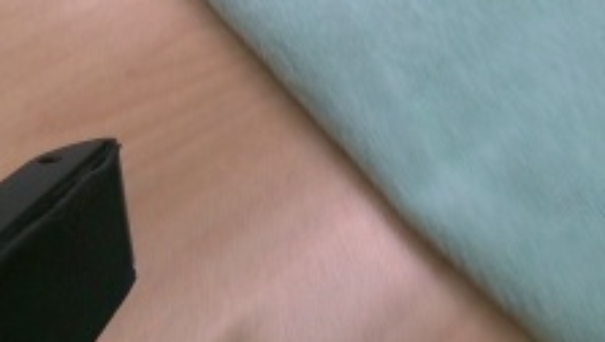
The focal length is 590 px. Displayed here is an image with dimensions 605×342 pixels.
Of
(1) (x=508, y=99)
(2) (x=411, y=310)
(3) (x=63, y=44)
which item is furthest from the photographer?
(3) (x=63, y=44)

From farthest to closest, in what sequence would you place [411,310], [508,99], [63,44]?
[63,44] > [508,99] > [411,310]

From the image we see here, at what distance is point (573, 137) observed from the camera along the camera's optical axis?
156 mm

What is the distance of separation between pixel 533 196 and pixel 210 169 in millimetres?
85

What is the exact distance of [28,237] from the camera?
7.2 centimetres

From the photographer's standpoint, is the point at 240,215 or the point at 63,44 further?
the point at 63,44

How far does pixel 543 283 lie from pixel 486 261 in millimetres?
14

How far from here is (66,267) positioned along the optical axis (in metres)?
0.08

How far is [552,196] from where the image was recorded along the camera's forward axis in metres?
0.15

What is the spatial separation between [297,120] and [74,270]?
0.309 ft

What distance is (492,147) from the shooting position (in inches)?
6.12

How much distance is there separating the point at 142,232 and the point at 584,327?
110 millimetres

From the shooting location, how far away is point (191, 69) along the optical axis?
0.584 feet

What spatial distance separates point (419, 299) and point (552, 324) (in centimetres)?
3.1

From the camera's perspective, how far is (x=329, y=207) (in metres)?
0.15

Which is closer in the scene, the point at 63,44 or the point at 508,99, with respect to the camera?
the point at 508,99

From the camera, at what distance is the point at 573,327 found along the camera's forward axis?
0.13 metres

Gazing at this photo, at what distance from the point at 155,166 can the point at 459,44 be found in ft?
0.30

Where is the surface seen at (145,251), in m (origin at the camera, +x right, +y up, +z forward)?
(-0.039, -0.020, 0.151)

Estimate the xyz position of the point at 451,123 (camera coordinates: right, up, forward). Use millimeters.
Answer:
(41, 13, 159)

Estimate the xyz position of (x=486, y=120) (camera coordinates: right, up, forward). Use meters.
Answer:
(0.051, 0.014, 0.159)

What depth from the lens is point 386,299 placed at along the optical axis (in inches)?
5.49

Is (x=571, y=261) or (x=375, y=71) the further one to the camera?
(x=375, y=71)
